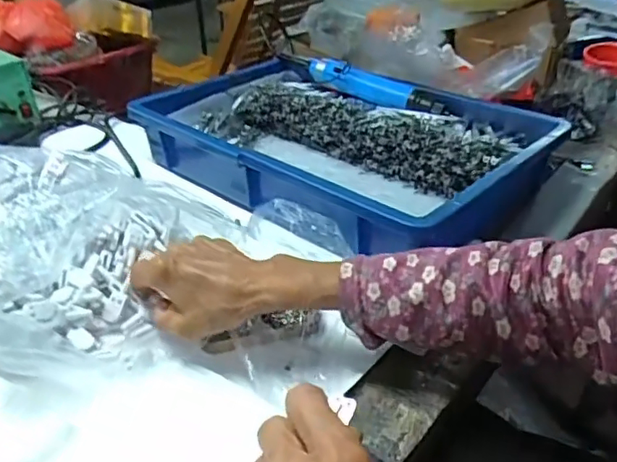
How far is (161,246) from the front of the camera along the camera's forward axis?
1.727ft

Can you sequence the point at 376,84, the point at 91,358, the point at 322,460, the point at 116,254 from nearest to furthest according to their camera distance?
the point at 322,460
the point at 91,358
the point at 116,254
the point at 376,84

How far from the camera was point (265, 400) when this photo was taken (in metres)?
0.393

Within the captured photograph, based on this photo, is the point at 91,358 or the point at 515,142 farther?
the point at 515,142

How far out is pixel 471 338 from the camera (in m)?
0.369

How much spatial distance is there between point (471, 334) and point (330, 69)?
54.1 centimetres

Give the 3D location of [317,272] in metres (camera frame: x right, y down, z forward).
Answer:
(0.006, 0.029, 0.399)

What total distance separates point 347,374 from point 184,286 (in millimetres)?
132

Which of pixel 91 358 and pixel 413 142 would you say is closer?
pixel 91 358

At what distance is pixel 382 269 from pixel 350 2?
0.865m

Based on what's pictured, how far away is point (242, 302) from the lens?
0.397 m

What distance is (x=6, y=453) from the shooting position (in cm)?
36.2

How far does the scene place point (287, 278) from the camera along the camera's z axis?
395 millimetres

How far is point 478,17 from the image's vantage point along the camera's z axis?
938mm

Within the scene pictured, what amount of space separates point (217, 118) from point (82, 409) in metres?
0.495

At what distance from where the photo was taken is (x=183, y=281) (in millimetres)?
409

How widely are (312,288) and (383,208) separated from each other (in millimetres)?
118

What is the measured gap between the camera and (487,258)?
14.59 inches

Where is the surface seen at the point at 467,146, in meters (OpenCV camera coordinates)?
(0.167, -0.089, 0.601)

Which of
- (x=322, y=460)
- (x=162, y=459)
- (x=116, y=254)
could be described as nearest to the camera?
(x=322, y=460)

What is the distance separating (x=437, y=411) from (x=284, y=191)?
0.909ft

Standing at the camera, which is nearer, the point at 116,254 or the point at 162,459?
the point at 162,459

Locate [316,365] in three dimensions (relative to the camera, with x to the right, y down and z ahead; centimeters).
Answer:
(0.6, 10.0, 43.0)
